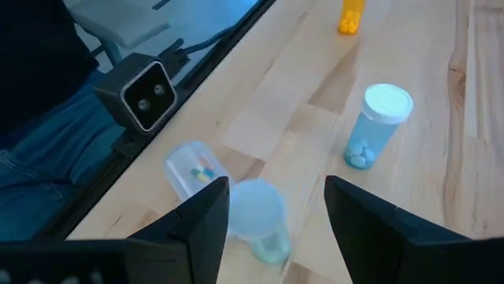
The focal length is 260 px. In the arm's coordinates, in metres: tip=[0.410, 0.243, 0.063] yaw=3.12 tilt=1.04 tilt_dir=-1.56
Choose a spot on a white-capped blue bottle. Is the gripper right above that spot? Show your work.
White-capped blue bottle: pixel (387, 105)
Going straight down, the gripper lands at: (279, 229)
Gap right in the image ≈ 0.063 m
Gap up in the image ≈ 0.052 m
Image right, in the arm's axes = (cos(yaw), sin(yaw)) = (cos(3.12), sin(3.12)) = (-1.000, 0.022)
Image up, in the arm's axes = (-sin(yaw), cos(yaw)) = (-0.022, -1.000)
Move = gap right × image right + gap up × image up = 0.063 × (-1.000, 0.022) + 0.052 × (-0.022, -1.000) = (-0.064, -0.051) m
New position = tip + move = (0.410, 0.243) + (-0.064, -0.051) = (0.346, 0.192) m
Length of the move = √((-0.064)² + (-0.051)²) = 0.082 m
Lined up (within 0.02 m)? 0.082 ≥ 0.02, so no
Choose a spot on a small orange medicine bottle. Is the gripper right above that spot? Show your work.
Small orange medicine bottle: pixel (349, 18)
Going straight down, the gripper lands at: (279, 229)
Gap right in the image ≈ 0.087 m
Gap up in the image ≈ 0.225 m
Image right, in the arm's axes = (cos(yaw), sin(yaw)) = (cos(3.12), sin(3.12)) = (-1.000, 0.022)
Image up, in the arm's axes = (-sin(yaw), cos(yaw)) = (-0.022, -1.000)
Move = gap right × image right + gap up × image up = 0.087 × (-1.000, 0.022) + 0.225 × (-0.022, -1.000) = (-0.092, -0.223) m
New position = tip + move = (0.410, 0.243) + (-0.092, -0.223) = (0.318, 0.020) m
Length of the move = √((-0.092)² + (-0.223)²) = 0.241 m
Lined up (within 0.02 m)? 0.241 ≥ 0.02, so no
